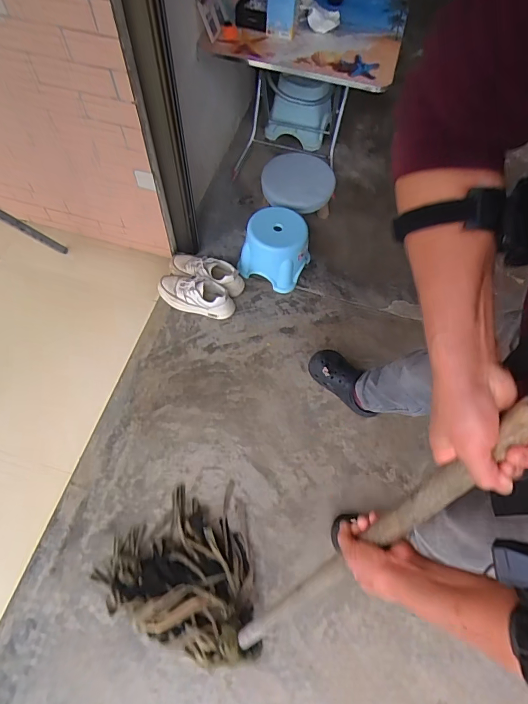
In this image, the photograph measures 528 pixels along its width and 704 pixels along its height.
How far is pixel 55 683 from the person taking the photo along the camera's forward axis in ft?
2.86

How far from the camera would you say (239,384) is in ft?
4.00

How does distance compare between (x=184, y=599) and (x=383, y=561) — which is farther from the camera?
(x=184, y=599)

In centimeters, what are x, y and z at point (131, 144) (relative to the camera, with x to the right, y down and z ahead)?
(-34.7, -54.3, 102.4)

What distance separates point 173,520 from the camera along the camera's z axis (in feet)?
3.35

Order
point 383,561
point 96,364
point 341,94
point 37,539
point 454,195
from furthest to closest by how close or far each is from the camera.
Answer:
point 341,94 → point 96,364 → point 37,539 → point 383,561 → point 454,195

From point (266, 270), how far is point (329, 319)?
26.7 cm

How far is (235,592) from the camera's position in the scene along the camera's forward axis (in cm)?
93.7

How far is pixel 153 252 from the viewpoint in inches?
54.94

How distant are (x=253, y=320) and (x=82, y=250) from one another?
660mm

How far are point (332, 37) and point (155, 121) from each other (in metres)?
0.65

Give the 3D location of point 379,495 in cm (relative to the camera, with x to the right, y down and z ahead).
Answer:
(32.0, 39.6, 108.2)

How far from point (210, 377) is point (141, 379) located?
0.701 feet

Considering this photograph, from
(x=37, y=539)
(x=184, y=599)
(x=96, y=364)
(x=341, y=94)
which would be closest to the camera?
(x=184, y=599)

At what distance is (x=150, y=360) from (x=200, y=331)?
0.601ft

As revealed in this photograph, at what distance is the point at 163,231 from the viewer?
128.9cm

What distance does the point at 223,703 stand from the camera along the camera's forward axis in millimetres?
874

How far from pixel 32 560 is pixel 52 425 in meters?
0.34

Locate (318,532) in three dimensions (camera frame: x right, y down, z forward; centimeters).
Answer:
(14.3, 47.8, 103.8)

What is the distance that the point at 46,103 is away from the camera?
972 millimetres

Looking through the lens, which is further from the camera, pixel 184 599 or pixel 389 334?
pixel 389 334

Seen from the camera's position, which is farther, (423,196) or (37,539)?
(37,539)

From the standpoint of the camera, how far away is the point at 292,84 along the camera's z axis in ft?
4.59
